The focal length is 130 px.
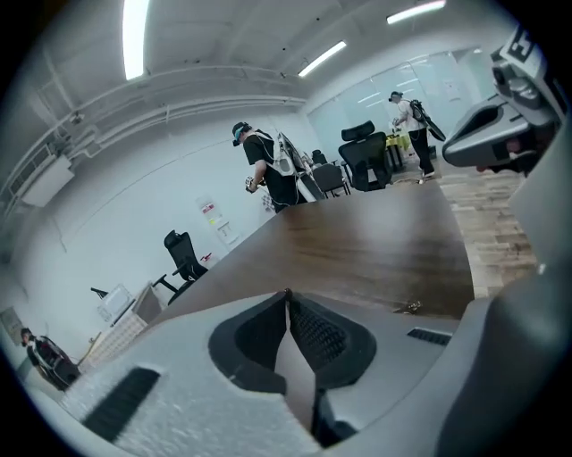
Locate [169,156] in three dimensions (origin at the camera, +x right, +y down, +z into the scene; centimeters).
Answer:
(-195.9, -117.1, 170.8)

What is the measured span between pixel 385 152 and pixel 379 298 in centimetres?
166.1

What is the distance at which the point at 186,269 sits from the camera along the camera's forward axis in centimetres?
119.8

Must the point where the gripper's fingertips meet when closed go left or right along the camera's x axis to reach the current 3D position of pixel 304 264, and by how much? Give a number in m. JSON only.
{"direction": "right", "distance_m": 0.037}

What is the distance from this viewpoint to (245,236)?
245.9cm

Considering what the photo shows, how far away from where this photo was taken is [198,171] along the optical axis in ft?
6.636

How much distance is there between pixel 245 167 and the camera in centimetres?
256.0

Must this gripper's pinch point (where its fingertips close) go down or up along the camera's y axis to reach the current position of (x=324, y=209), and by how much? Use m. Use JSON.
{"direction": "up", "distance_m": 0.124}

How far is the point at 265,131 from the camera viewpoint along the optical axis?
2.923m

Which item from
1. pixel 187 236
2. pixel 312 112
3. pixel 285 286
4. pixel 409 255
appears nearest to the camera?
pixel 409 255

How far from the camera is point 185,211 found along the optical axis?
6.164ft

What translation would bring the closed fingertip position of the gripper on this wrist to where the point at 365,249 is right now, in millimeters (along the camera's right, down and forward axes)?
(161, -3, 154)

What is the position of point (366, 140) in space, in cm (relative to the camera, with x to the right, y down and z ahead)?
(79.8, -84.6, 108.9)

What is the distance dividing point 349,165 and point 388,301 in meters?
1.592

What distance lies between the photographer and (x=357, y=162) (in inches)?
52.53

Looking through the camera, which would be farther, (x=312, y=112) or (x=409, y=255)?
(x=312, y=112)

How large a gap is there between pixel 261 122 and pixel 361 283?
384.0 cm

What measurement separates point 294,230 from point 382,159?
145.4cm

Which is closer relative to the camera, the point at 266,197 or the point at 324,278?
the point at 324,278

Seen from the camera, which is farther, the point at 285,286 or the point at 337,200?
the point at 337,200

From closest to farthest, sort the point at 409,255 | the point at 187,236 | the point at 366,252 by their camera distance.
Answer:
1. the point at 409,255
2. the point at 366,252
3. the point at 187,236

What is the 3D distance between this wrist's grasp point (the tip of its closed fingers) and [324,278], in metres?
0.169

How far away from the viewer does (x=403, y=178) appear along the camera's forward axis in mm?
2012

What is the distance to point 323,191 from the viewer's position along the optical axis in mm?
2074

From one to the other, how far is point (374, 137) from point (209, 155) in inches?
100.74

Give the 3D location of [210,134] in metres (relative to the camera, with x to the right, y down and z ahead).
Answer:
(-1.466, -1.789, 2.136)

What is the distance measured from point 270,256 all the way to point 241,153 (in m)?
2.780
